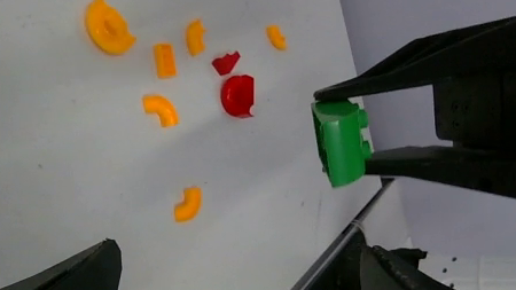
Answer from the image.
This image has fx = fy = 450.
> Report the distance the green lego at x=341, y=120 lies ahead of the fingertips along the gripper's heading. (Unit: centimetres) Round it. Reply in plain English.
7 cm from the fingertips.
> Lateral shift needed to align the end effector with the green lego at x=341, y=120? (Unit: centimetres) Round it. Reply in plain English.
Around 4 cm right.
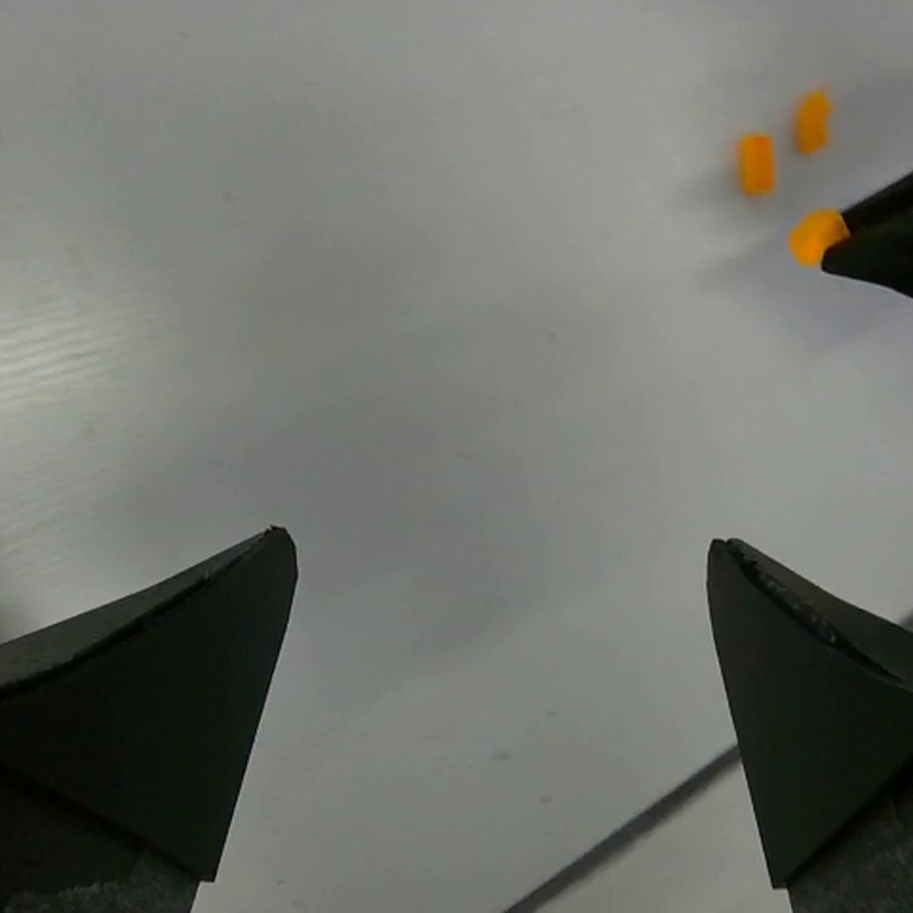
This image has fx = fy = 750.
> Report the distance the small orange lego at x=811, y=134 lies ahead of the fingertips along the gripper's heading. (Unit: centimetres) Round it. Reply in plain English.
36 cm from the fingertips.
> Lateral shift needed to align the end effector with the small orange lego at x=811, y=134? (Unit: centimetres) Round it. Reply in plain English.
Around 17 cm right.
